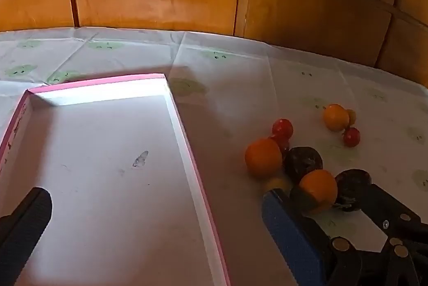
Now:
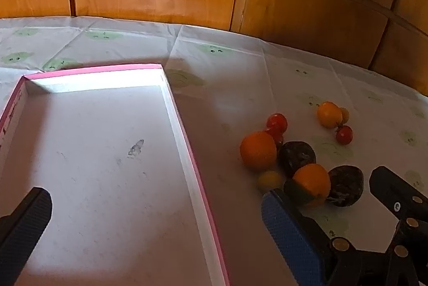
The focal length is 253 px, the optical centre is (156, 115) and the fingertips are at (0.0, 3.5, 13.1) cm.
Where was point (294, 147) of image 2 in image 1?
[299, 153]
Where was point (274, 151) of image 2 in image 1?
[279, 158]
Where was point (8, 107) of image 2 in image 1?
[13, 121]
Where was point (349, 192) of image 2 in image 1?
[356, 197]
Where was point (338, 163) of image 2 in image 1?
[345, 166]
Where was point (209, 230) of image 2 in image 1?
[212, 239]
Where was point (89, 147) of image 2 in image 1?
[93, 159]
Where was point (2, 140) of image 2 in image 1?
[7, 154]
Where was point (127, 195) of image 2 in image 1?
[131, 207]
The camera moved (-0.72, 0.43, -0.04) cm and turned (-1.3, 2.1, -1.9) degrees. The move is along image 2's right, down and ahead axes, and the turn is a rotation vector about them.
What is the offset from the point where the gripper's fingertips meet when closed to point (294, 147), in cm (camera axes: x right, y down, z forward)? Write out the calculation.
Match in image 1: (299, 153)
Lens distortion: too large to triangulate
Depth by eye ≈ 23.4 cm
Right of the camera ≈ 14.4 cm
Down from the camera ≈ 3.4 cm
Offset = (right, down, depth) - fingertips = (14.4, 3.4, 23.4) - (0.0, 3.5, 13.1) = (14.4, -0.1, 10.3) cm
Between the fingers? no
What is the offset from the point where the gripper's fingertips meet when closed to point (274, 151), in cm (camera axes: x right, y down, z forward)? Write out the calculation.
Match in image 1: (279, 158)
Lens distortion: too large to triangulate
Depth by eye ≈ 22.2 cm
Right of the camera ≈ 11.4 cm
Down from the camera ≈ 3.5 cm
Offset = (right, down, depth) - fingertips = (11.4, 3.5, 22.2) - (0.0, 3.5, 13.1) = (11.4, 0.0, 9.1) cm
Between the fingers? no
